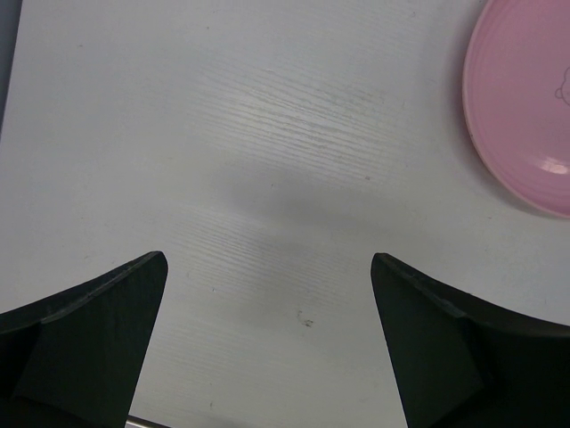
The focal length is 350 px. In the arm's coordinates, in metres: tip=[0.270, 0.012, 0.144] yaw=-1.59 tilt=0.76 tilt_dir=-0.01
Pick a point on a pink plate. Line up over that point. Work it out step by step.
Pink plate: pixel (517, 61)
Spot straight below the gripper: (276, 220)
Gap right in the image ≈ 0.177 m
Gap up in the image ≈ 0.119 m
Image right, in the arm's axes = (cos(yaw), sin(yaw)) = (cos(-1.59), sin(-1.59)) = (-0.019, -1.000)
Image up, in the arm's axes = (-sin(yaw), cos(yaw)) = (1.000, -0.019)
Move = gap right × image right + gap up × image up = 0.177 × (-0.019, -1.000) + 0.119 × (1.000, -0.019) = (0.116, -0.179) m
Target = tip + move = (0.270, 0.012) + (0.116, -0.179) = (0.386, -0.167) m
Distance to move = √(0.116² + (-0.179)²) = 0.213 m
Lined up to begin with (within 0.02 m)? 0.213 ≥ 0.02, so no
